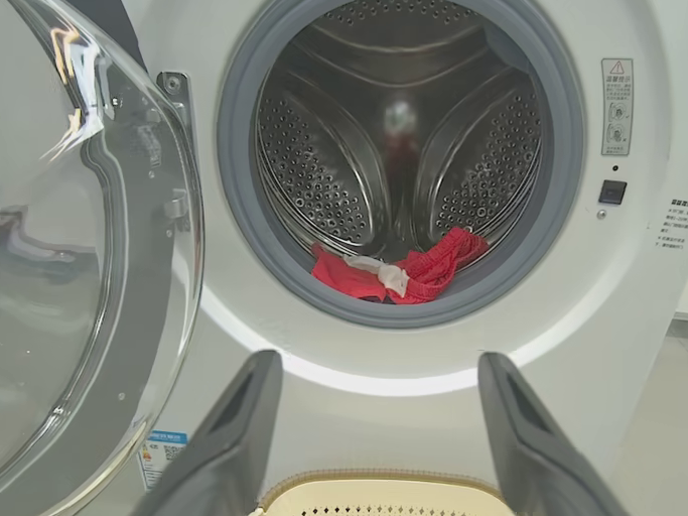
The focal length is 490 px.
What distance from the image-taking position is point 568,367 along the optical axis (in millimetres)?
498

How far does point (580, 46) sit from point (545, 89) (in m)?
0.041

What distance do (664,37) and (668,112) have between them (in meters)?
0.059

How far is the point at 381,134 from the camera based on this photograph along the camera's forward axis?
0.758 m

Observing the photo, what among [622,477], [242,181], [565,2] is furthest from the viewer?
[622,477]

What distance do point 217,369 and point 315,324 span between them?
0.120 metres

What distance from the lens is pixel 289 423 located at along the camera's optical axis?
0.558 m

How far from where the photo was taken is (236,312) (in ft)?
1.768

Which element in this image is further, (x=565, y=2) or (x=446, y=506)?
(x=446, y=506)

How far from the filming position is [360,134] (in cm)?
75.9

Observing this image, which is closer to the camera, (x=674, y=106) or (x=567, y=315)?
(x=674, y=106)

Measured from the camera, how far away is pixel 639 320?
471 mm

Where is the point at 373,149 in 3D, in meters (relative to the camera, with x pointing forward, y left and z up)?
(0.767, -0.046, 0.162)

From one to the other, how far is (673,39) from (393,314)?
1.118 feet

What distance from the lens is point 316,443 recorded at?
1.872ft

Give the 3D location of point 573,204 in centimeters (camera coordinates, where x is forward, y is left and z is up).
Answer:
(46.1, -22.0, 5.2)

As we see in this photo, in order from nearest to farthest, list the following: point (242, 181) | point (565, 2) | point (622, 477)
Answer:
point (565, 2) → point (242, 181) → point (622, 477)

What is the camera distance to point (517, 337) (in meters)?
0.511

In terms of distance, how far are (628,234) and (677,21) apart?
0.179m

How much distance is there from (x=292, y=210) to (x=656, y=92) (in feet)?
1.181

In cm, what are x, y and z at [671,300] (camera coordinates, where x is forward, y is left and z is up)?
(45.8, -32.5, -4.1)

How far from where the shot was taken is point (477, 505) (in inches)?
20.28
